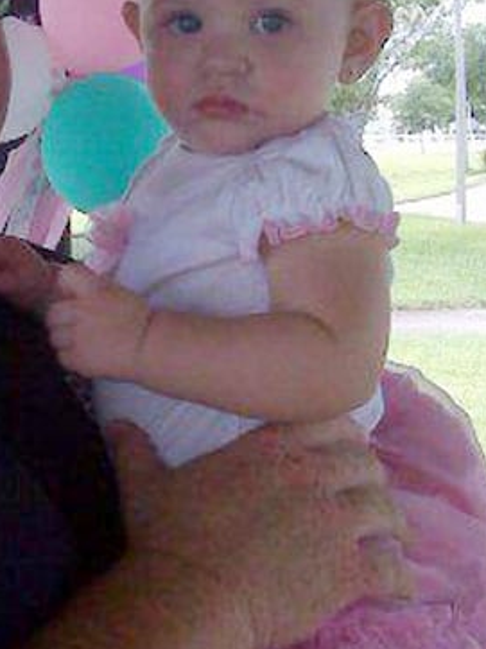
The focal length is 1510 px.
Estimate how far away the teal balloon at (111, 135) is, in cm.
272.3
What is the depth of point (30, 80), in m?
2.84
